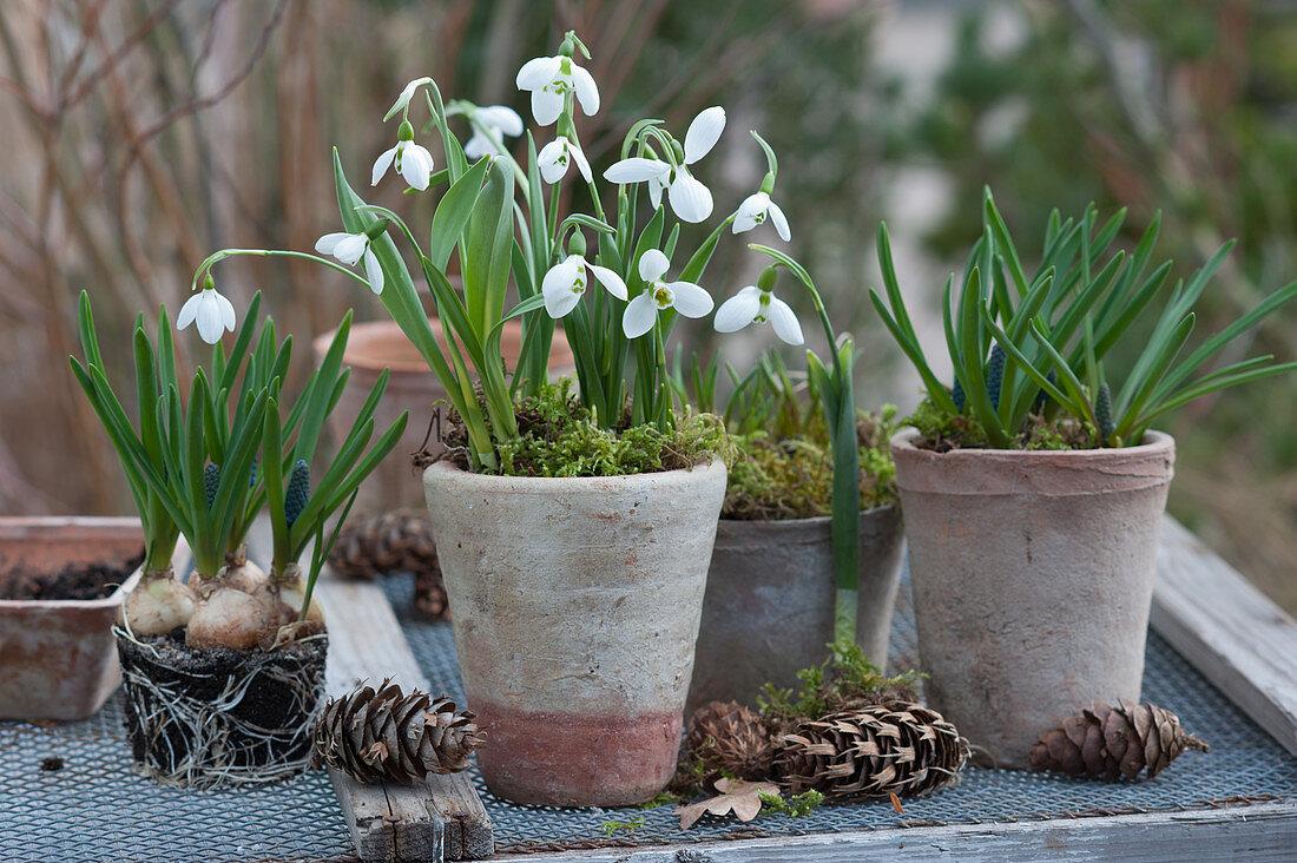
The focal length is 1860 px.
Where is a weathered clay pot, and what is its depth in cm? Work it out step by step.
Position in the image: (574, 621)
Opposite edges: (572, 479), (580, 803)
Apparent size = sqrt((580 - 572)**2 + (803 - 479)**2) = 324 px
Real size ~ 11.4 cm
Depth = focal length * real size / apparent size = 1860 * 11.4 / 324 = 65.4 cm
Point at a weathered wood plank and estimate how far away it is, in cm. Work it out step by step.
Position in the image: (388, 805)
Opposite edges: (326, 571), (432, 860)
Apparent size = sqrt((432 - 326)**2 + (860 - 571)**2) = 308 px
Real size ~ 10.4 cm
Depth = focal length * real size / apparent size = 1860 * 10.4 / 308 = 62.8 cm
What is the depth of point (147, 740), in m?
0.682
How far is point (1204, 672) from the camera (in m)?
0.807
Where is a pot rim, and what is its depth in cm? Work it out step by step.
Position in the image: (563, 480)
Opposite edges: (423, 480), (724, 470)
Apparent size = sqrt((724 - 423)**2 + (480 - 470)**2) = 301 px
Real size ~ 10.3 cm
Depth = focal length * real size / apparent size = 1860 * 10.3 / 301 = 63.6 cm
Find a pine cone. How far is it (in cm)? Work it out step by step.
Position in the image: (873, 752)
Opposite edges: (775, 763), (967, 745)
Apparent size = sqrt((967 - 775)**2 + (763 - 745)**2) = 193 px
Real size ~ 6.9 cm
Depth = focal length * real size / apparent size = 1860 * 6.9 / 193 = 66.5 cm
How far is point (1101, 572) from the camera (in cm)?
69.8
